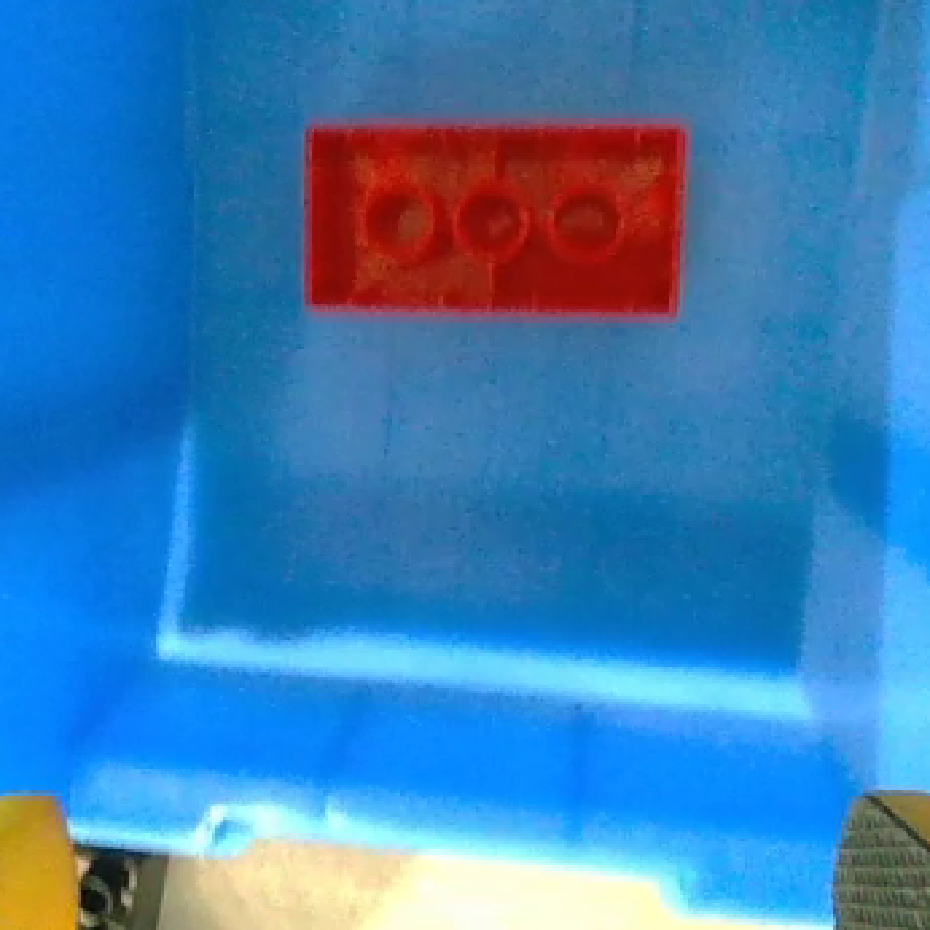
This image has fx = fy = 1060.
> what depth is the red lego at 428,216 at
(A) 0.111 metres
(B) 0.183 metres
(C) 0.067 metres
B
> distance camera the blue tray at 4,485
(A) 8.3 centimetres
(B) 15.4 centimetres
B
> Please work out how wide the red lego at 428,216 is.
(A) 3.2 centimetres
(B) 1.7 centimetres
A
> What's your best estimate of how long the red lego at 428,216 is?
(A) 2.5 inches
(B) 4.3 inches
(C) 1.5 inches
A
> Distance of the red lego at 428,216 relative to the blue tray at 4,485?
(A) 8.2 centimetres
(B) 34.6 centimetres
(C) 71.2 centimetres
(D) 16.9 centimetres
A
